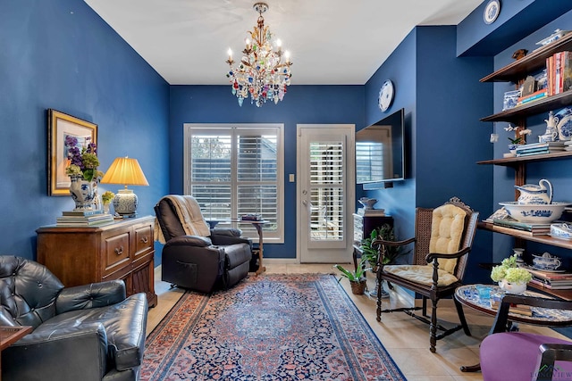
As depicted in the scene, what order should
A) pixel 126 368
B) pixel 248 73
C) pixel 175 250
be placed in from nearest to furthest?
pixel 126 368 → pixel 248 73 → pixel 175 250

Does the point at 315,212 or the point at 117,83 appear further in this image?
the point at 315,212

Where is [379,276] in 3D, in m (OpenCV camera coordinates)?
(0.81, 0.75, 2.67)

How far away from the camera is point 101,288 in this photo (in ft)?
6.28

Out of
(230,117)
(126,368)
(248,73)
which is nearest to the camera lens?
(126,368)

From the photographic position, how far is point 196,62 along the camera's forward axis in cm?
385

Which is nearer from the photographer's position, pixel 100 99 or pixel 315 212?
pixel 100 99

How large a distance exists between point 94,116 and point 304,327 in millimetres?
2642

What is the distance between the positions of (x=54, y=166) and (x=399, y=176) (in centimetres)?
298

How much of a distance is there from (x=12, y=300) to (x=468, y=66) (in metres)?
3.92

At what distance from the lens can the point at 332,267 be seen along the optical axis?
4.50m

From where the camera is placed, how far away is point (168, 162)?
4.66 m

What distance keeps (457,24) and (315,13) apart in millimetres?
1401

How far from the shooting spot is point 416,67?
9.83ft

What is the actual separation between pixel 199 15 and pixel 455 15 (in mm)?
2340

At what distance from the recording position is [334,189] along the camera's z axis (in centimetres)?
469

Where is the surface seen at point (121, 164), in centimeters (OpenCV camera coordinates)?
(-151, -24, 280)

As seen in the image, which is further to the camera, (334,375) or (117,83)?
(117,83)

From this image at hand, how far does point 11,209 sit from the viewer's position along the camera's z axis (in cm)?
193

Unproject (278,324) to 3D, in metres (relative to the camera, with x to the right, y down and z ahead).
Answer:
(-0.06, 1.13, 2.58)

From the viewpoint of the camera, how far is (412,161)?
3.07 m

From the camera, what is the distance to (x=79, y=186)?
2143 mm

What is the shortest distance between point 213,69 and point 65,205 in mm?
2496
